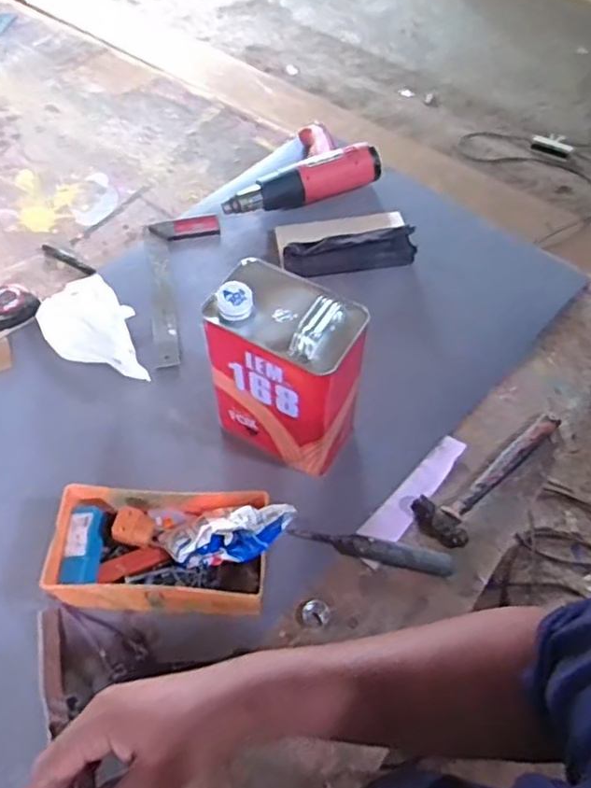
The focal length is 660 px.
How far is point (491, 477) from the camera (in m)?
0.845
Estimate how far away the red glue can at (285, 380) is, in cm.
80.7
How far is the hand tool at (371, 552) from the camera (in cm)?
80.1
